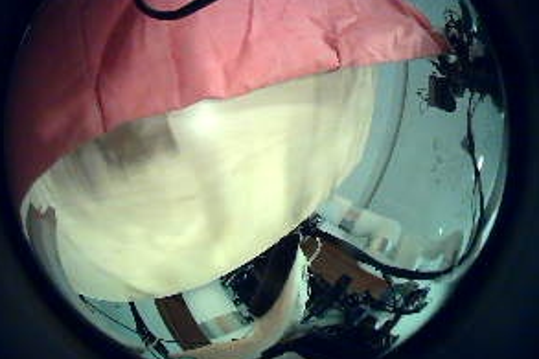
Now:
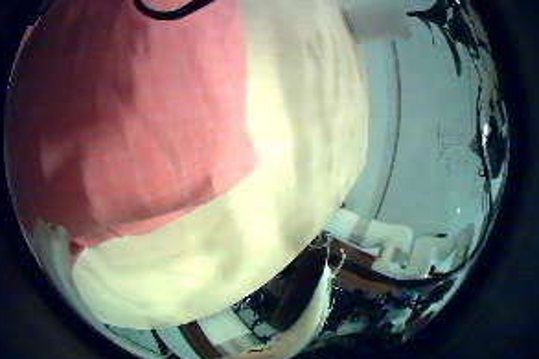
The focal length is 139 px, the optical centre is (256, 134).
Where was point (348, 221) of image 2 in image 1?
[340, 207]
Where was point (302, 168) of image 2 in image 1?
[316, 134]
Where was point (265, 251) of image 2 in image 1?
[269, 213]
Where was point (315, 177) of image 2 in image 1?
[323, 149]
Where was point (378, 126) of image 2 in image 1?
[377, 128]
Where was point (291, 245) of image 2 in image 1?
[290, 215]
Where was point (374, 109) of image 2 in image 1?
[377, 111]
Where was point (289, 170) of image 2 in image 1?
[306, 131]
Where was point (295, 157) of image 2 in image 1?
[312, 120]
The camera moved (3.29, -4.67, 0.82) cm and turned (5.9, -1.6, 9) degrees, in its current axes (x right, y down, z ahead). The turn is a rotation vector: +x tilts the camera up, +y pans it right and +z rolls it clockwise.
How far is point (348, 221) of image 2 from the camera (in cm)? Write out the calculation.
In image 1: (340, 207)
Lens distortion: too large to triangulate
Depth by eye ~ 32.9 cm
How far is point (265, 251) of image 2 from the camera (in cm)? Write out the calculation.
In image 1: (269, 213)
Lens distortion: too large to triangulate
Depth by eye ~ 18.2 cm
